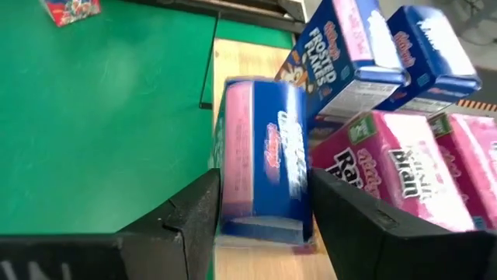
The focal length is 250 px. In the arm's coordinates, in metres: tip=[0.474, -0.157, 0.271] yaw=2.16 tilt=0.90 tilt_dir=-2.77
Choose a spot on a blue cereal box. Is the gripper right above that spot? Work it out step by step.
Blue cereal box: at (262, 159)
Spot straight below the gripper: (271, 181)
Error right in the picture ≈ -0.007 m
Error up in the picture ≈ 0.004 m
Picture right, in the arm's axes = (cos(yaw), sin(yaw)) = (cos(2.16), sin(2.16)) = (-0.556, 0.831)
Picture up, in the arm's axes = (-sin(yaw), cos(yaw)) = (-0.831, -0.556)
Move = error right × picture right + error up × picture up = -0.007 × (-0.556, 0.831) + 0.004 × (-0.831, -0.556) = (0.001, -0.008) m
New position = tip + move = (0.474, -0.157) + (0.001, -0.008) = (0.475, -0.165) m
Distance to move = √(0.001² + (-0.008)²) = 0.008 m
Lined up (within 0.02 m)? 0.008 < 0.02, so yes
